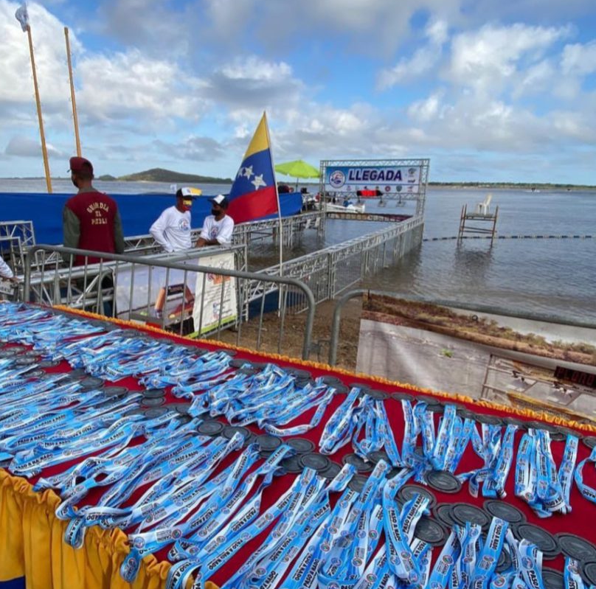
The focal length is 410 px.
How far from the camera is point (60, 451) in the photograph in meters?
1.30

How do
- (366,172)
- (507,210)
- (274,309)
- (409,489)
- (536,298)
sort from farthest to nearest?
(507,210), (366,172), (536,298), (274,309), (409,489)

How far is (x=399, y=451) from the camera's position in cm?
142

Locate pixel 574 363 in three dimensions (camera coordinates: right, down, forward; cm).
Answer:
(179, 44, 272)

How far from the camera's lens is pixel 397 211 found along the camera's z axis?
1855 inches

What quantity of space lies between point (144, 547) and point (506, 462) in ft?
3.69

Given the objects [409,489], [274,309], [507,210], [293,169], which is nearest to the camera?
[409,489]

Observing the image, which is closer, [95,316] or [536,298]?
[95,316]

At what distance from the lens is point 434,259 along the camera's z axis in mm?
18410

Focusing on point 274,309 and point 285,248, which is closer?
point 274,309

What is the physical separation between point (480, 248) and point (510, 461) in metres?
23.6

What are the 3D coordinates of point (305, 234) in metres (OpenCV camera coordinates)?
(0.48, -3.78, 26.26)

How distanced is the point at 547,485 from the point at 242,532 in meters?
0.92

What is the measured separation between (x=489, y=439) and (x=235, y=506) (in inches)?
37.3

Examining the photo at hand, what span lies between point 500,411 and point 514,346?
4.15 feet

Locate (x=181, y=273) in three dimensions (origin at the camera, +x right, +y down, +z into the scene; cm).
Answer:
(-152, -27, 540)

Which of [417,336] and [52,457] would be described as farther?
[417,336]

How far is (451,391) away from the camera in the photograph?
3.16m

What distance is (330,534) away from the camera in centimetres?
103

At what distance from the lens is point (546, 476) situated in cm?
131

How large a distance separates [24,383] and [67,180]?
291 ft

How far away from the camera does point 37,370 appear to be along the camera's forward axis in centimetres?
188

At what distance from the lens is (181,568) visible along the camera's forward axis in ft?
2.99
